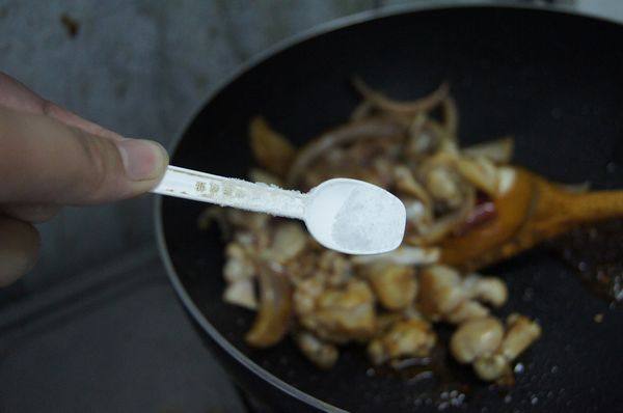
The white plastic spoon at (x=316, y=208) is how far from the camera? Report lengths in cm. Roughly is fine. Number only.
32
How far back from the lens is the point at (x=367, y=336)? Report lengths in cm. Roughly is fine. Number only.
45
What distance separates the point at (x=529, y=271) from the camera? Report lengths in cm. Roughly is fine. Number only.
48
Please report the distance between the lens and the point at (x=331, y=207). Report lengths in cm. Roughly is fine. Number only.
33
